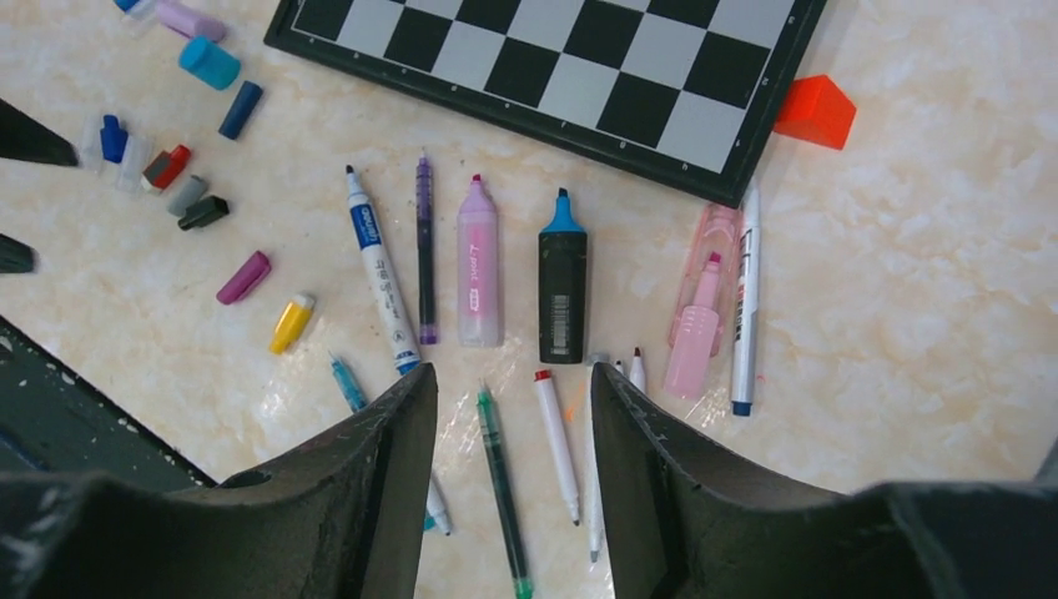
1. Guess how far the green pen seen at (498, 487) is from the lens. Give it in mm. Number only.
303
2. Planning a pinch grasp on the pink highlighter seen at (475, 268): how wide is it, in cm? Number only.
2.4
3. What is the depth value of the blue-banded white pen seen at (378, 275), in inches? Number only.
12.8
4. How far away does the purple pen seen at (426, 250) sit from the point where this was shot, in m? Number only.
0.327
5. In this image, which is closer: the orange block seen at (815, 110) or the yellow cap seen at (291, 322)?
orange block
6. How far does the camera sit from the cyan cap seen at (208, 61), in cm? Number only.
35.7
